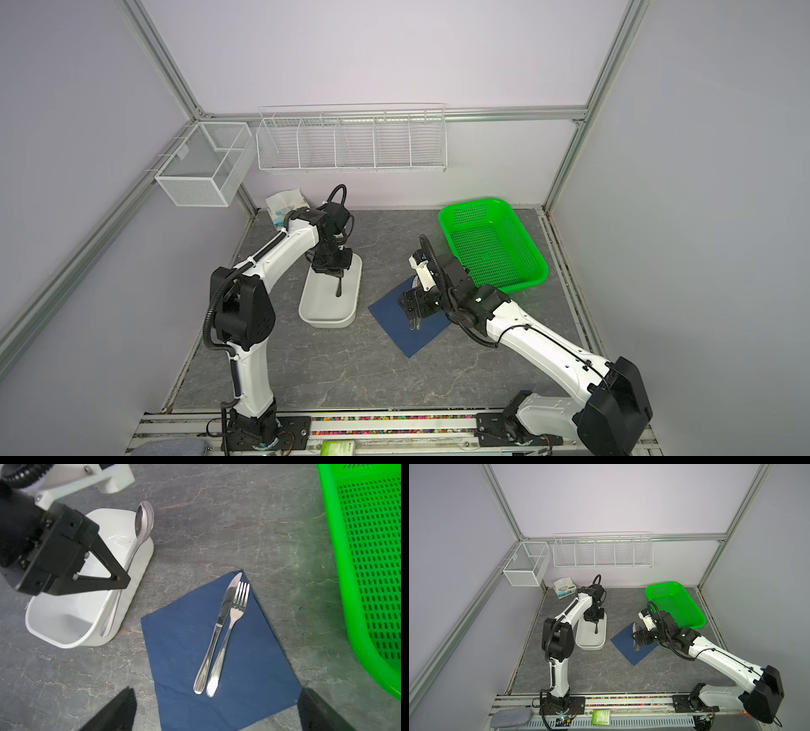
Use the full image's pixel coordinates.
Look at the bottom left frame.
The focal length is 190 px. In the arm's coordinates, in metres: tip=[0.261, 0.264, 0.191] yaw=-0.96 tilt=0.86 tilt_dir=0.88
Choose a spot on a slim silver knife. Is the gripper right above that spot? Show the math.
Slim silver knife: at (222, 609)
Going straight down, the gripper lands at: (253, 677)
Gap right in the picture ≈ -0.040 m
Gap up in the picture ≈ 0.091 m
Picture right, in the arm's axes = (cos(yaw), sin(yaw)) = (cos(-0.96), sin(-0.96)) = (0.574, -0.819)
Picture up, in the arm's axes = (-sin(yaw), cos(yaw)) = (0.819, 0.574)
Move = gap right · picture right + gap up · picture up = -0.040 · (0.574, -0.819) + 0.091 · (0.819, 0.574) = (0.052, 0.085) m
New position = tip + move = (0.261, 0.264) + (0.052, 0.085) = (0.313, 0.349) m
Length of the move = √(0.052² + 0.085²) = 0.100 m
Lined up (within 0.02 m)? 0.100 ≥ 0.02, so no
